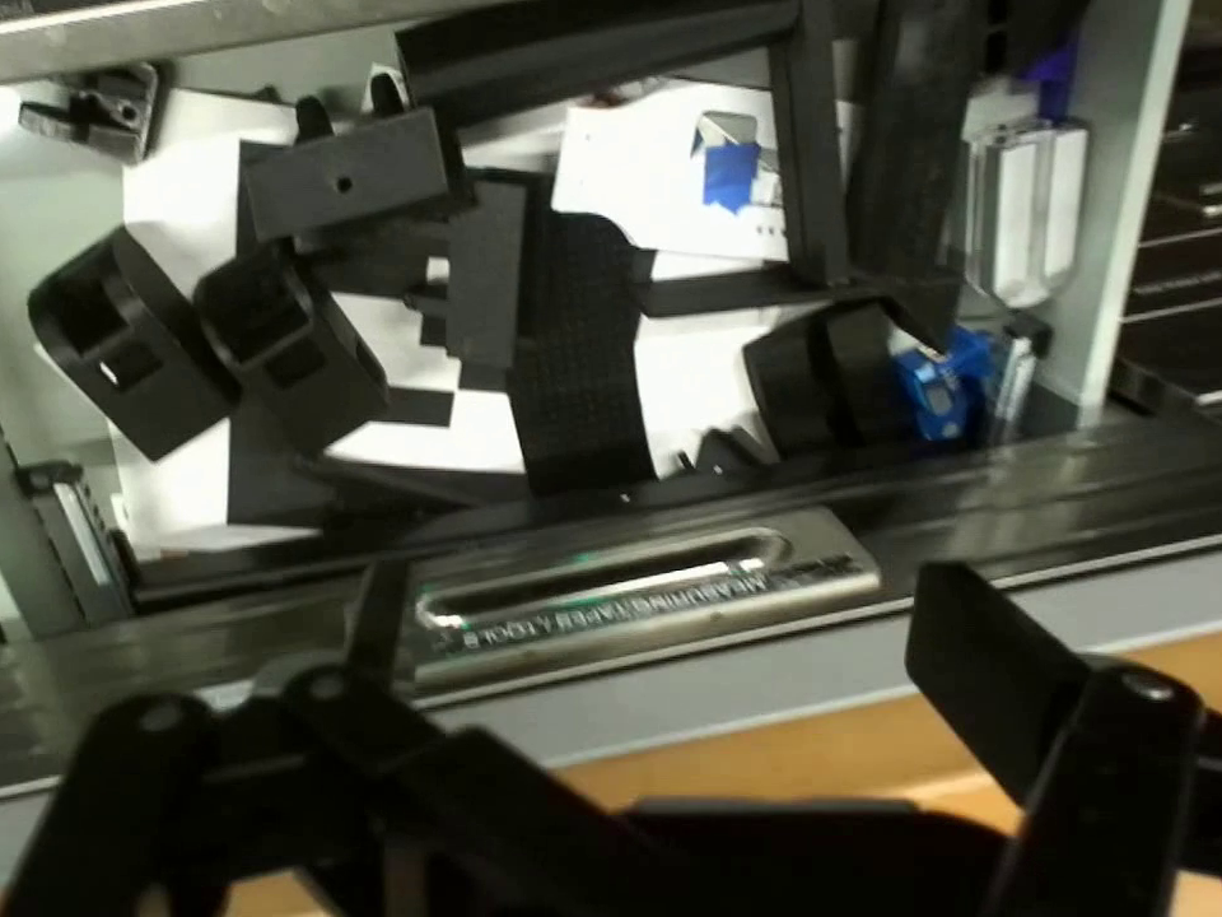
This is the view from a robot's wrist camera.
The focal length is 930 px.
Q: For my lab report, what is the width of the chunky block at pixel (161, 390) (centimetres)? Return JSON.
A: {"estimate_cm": 5.6}
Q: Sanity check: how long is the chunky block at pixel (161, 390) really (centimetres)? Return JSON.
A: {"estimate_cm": 8.8}
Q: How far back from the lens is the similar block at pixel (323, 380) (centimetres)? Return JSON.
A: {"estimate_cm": 38.8}
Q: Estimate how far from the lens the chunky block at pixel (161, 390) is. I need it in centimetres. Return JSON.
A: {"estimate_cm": 37.9}
